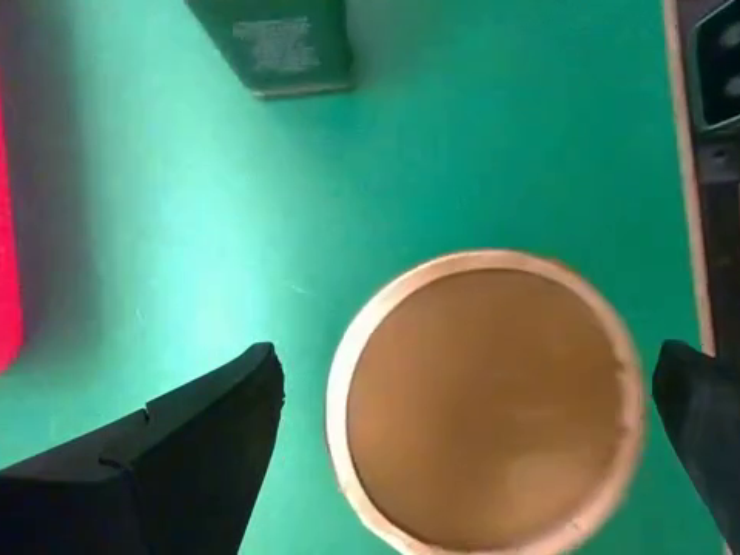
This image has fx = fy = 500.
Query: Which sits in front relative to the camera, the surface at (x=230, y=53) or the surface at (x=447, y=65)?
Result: Looking at the surface at (x=230, y=53) and the surface at (x=447, y=65), what sits nearer the lens is the surface at (x=230, y=53).
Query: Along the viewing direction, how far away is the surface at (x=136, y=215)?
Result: In camera coordinates, the surface at (x=136, y=215) has a depth of 7.8 in.
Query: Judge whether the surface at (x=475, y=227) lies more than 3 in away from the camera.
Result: Yes.
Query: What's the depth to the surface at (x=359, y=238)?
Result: By my estimate, the surface at (x=359, y=238) is 7.8 in from the camera.
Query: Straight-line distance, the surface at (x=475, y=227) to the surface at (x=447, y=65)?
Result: The direct distance between the surface at (x=475, y=227) and the surface at (x=447, y=65) works out to 2.6 in.
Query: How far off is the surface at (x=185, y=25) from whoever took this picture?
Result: The distance between the lens and the surface at (x=185, y=25) is 7.8 in.
